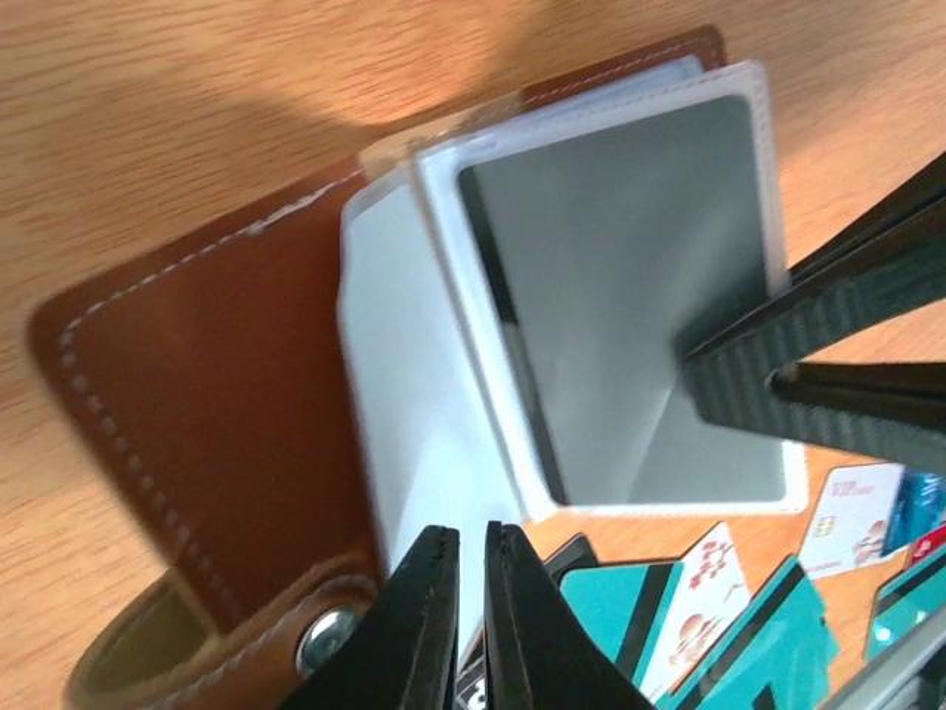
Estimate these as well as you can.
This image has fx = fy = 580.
the red card near 931,540 L-R distance from jaws: right: 9.2 in
jaw tips to the red card near 931,540 forward along the gripper's axis: 6.1 in
